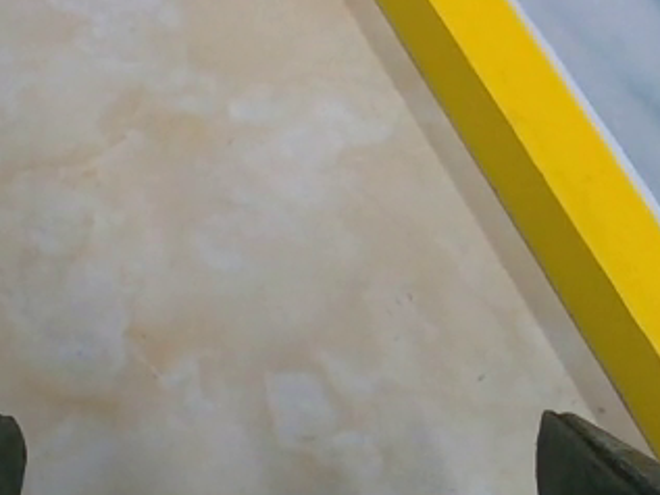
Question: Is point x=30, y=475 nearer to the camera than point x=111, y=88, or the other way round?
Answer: point x=30, y=475

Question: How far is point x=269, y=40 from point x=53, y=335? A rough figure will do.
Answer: 10 centimeters

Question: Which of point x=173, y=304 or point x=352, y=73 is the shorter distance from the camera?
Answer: point x=173, y=304

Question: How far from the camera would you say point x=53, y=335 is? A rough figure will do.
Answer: 19 centimeters

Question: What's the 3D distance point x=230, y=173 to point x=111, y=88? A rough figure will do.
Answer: 4 centimeters

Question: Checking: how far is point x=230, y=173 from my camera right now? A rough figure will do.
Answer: 22 centimeters

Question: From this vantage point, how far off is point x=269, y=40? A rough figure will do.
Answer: 24 centimeters

